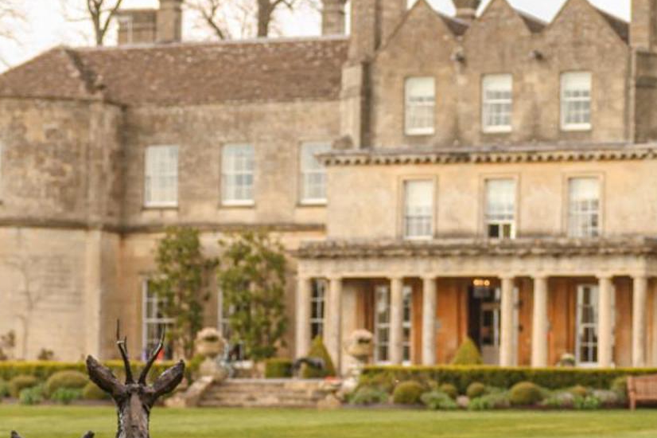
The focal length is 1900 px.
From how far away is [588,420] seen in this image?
31563 millimetres

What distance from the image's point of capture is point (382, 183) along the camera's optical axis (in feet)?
148

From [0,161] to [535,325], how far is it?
1424 cm

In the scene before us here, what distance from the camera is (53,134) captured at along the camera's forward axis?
48.1 metres

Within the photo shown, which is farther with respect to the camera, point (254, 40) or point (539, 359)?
point (254, 40)

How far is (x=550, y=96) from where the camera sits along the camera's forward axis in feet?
144

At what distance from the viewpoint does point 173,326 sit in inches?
1868

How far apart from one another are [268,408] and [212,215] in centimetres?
1267

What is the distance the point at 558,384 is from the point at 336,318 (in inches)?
318

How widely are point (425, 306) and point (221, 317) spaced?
6789mm

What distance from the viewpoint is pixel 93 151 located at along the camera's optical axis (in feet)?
159

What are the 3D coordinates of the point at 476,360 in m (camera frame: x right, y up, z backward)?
(3.11, -2.98, -39.98)

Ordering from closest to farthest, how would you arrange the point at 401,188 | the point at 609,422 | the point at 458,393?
the point at 609,422, the point at 458,393, the point at 401,188

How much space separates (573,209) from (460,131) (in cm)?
333

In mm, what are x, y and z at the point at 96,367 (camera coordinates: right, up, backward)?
(-1133, -728, -9380)

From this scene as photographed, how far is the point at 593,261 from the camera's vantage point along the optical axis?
4131cm

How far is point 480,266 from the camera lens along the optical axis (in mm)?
42328

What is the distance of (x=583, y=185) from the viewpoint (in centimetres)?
4354

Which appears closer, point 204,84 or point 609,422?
point 609,422

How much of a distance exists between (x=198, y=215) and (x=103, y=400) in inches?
400

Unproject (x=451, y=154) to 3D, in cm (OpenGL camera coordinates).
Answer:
(287, 152, -4442)

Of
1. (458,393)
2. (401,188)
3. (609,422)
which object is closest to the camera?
(609,422)

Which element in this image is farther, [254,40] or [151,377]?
[254,40]
